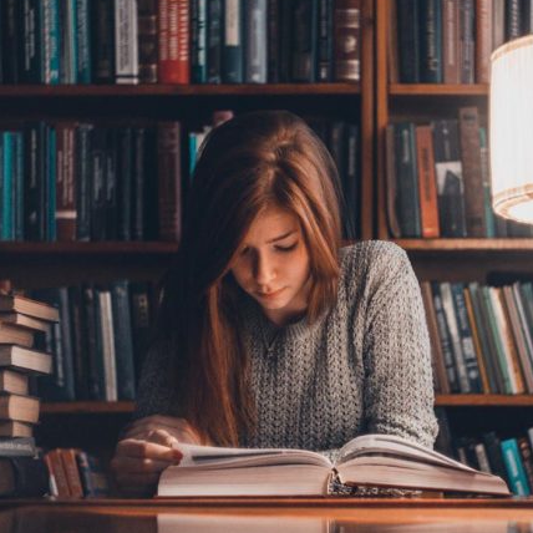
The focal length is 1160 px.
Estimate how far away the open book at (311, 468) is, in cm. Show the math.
Edge pixels: (158, 481), (500, 477)
Real size ≈ 35.1 cm
Apparent size = √((500 − 158)² + (481 − 477)²) = 342 px
Depth = focal length × real size ÷ apparent size = 1160 × 35.1 ÷ 342 = 119.1 cm
